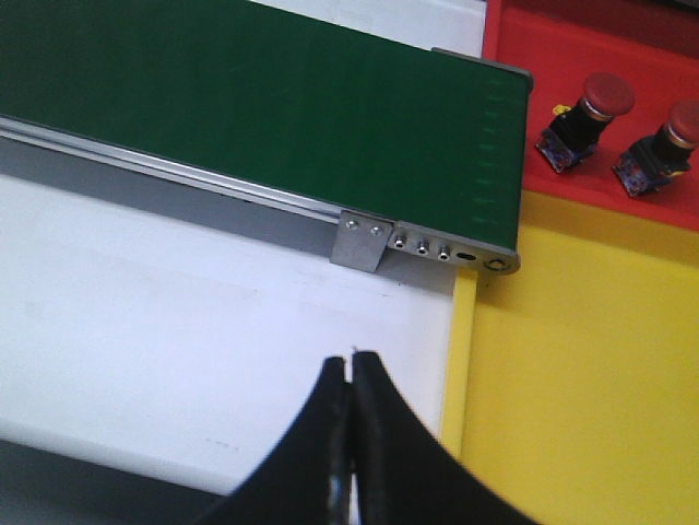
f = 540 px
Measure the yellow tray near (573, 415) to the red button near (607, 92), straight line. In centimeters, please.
The distance is about 22.5cm.

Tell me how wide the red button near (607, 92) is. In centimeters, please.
About 3.6cm across.

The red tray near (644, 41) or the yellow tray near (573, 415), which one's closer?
The yellow tray, it seems.

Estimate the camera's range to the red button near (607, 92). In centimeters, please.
It's roughly 38.7cm from the lens.

